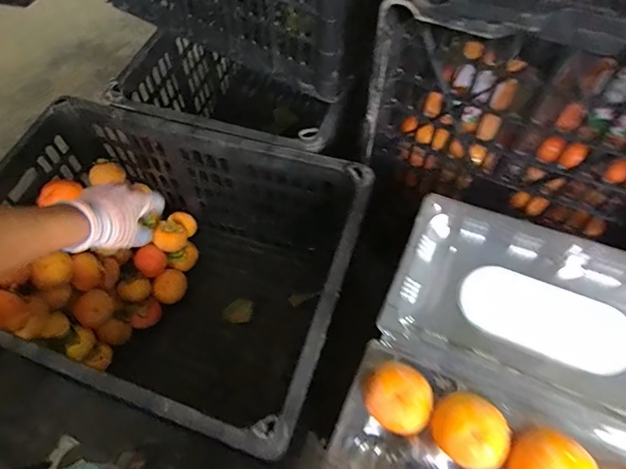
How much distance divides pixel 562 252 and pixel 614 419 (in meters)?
0.139

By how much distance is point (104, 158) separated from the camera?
70.9 cm

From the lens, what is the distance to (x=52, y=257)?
58.3 cm

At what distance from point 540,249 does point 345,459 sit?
10.28 inches

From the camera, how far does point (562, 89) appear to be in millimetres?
449

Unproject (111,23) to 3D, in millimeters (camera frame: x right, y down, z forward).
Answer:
(-538, -561, 1135)

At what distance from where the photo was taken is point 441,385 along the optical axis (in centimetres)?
41.8

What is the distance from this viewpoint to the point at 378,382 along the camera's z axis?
1.331ft

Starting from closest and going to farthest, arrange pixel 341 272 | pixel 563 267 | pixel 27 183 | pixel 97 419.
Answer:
pixel 563 267 < pixel 341 272 < pixel 27 183 < pixel 97 419

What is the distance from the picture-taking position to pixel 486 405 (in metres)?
0.389

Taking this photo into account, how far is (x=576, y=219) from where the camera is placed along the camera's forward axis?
55.7 centimetres

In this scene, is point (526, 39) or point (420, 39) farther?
point (420, 39)

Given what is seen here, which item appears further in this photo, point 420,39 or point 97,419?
point 97,419

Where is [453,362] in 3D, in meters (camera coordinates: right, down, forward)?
(0.130, 0.120, 0.444)

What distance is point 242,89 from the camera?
1026 mm

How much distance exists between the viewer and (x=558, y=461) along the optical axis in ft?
1.168

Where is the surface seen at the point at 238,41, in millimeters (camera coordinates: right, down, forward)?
(-113, -290, 659)

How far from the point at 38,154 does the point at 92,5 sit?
2.634 feet

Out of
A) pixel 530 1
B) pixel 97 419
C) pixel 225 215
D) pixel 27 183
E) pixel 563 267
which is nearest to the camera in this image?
pixel 530 1

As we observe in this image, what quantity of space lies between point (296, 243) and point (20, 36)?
1.017 m

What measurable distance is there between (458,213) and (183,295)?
0.490 m

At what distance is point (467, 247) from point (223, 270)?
1.577 feet

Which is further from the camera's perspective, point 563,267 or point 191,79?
point 191,79
